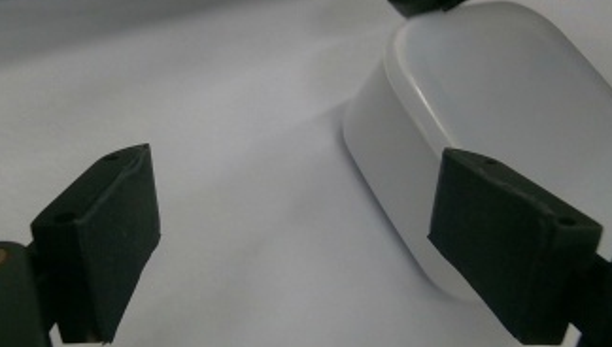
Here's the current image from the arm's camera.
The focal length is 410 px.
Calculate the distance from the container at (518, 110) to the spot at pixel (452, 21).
roughly 4.8cm
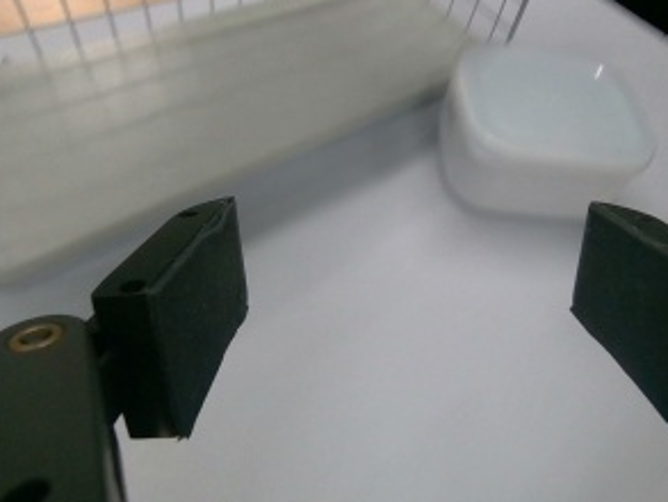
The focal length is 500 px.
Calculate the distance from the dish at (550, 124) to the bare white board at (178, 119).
roughly 23.5cm
